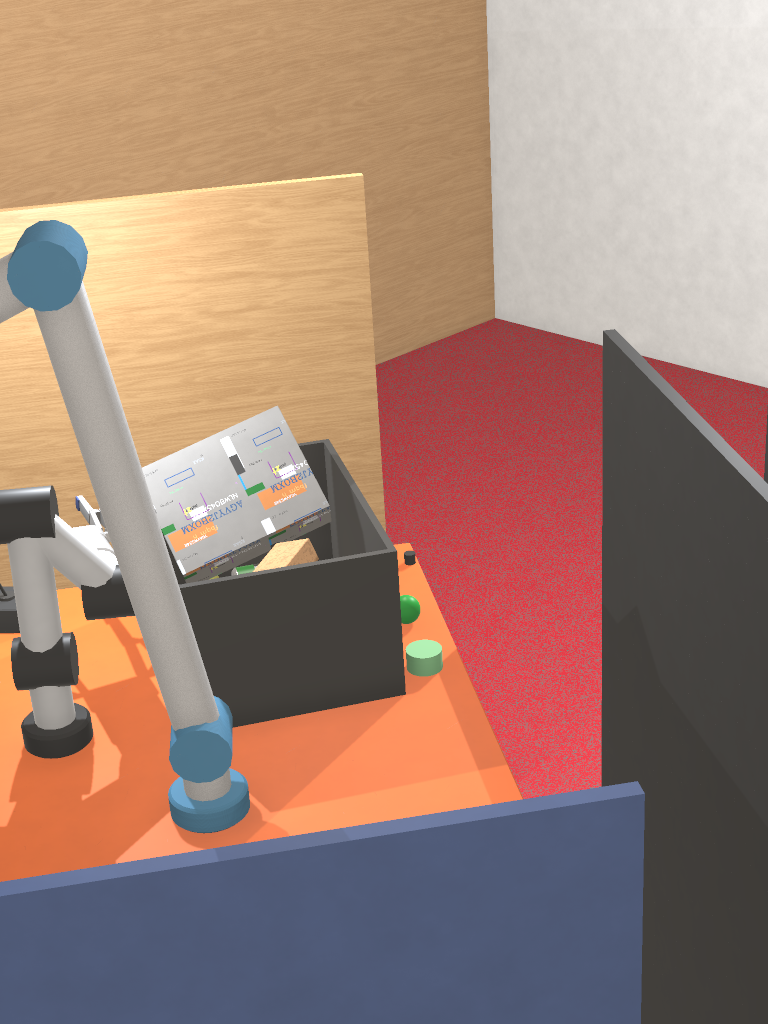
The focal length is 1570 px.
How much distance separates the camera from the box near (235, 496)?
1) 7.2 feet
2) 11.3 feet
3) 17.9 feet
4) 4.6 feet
1
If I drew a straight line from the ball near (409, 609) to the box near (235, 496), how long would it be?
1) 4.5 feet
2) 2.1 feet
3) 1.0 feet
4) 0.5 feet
3
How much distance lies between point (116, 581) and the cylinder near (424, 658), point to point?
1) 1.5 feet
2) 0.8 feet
1
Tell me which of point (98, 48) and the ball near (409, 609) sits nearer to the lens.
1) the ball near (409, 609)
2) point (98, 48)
1
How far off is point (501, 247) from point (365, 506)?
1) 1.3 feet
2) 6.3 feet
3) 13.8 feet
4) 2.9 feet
3
